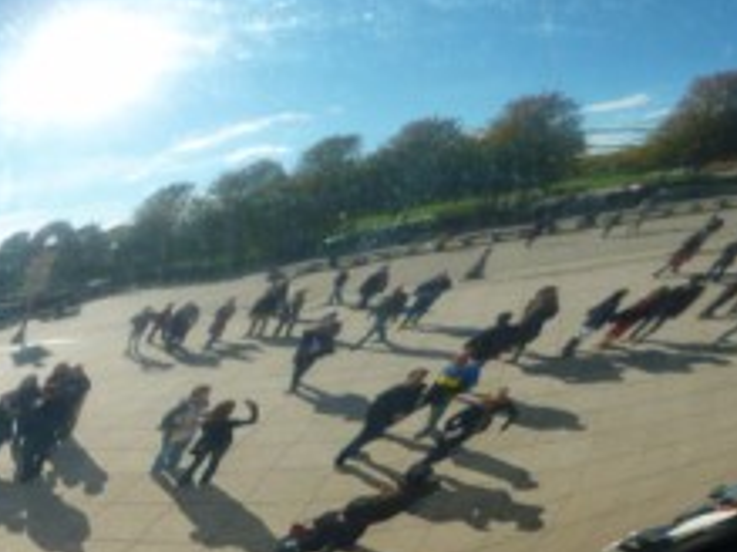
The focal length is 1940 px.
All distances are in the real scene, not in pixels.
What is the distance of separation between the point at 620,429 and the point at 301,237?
115 cm

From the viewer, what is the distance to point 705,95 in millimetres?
5756

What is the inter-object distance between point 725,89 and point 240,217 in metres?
1.47

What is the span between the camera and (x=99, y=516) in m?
5.37

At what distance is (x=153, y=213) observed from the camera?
5382 mm

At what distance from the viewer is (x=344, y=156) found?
216 inches

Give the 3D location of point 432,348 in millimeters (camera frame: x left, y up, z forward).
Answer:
(-178, -205, 5582)

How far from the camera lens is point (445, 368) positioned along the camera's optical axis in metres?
5.62

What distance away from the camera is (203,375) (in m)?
5.36

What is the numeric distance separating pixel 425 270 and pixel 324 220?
326mm

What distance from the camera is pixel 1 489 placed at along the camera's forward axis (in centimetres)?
532

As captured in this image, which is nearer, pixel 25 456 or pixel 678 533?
pixel 25 456

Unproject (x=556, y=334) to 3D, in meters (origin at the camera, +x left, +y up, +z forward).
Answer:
(-0.53, -0.17, 5.69)

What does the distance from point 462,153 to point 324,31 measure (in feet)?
1.73

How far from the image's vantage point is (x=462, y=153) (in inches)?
218

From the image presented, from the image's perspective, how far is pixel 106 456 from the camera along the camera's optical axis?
5320 millimetres

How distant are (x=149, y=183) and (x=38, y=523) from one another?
3.28 ft

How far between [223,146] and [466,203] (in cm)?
70

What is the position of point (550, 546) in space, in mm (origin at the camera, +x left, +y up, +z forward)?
(-544, -822, 6023)
